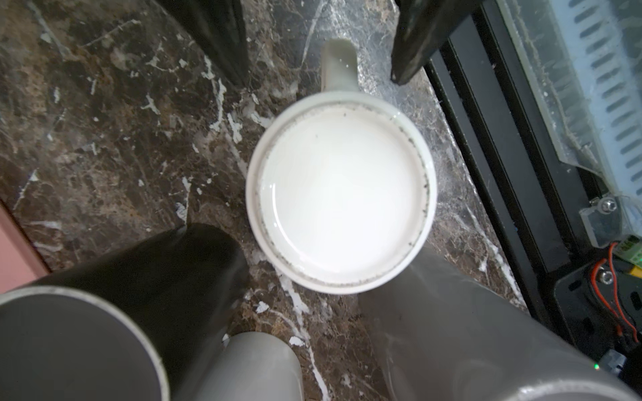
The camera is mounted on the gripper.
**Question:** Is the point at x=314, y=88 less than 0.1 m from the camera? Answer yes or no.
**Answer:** No

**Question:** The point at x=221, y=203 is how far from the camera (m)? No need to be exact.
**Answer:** The estimated depth of the point at x=221, y=203 from the camera is 0.17 m.

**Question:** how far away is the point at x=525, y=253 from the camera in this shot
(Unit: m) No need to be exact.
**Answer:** The distance between the lens and the point at x=525, y=253 is 0.18 m.

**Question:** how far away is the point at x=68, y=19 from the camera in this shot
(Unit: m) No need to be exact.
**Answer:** The z-distance from the camera to the point at x=68, y=19 is 0.16 m.

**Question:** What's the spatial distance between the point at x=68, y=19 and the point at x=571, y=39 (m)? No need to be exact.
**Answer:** As the crow flies, the point at x=68, y=19 to the point at x=571, y=39 is 0.35 m.

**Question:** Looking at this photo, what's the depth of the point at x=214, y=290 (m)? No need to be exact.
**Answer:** The point at x=214, y=290 has a depth from the camera of 0.13 m.

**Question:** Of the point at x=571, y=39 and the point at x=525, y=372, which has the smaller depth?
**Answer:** From the camera's viewpoint, the closer of the point at x=571, y=39 and the point at x=525, y=372 is the point at x=525, y=372.

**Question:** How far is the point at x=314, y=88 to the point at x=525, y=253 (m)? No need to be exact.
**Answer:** The point at x=314, y=88 and the point at x=525, y=253 sit about 0.20 m from each other.

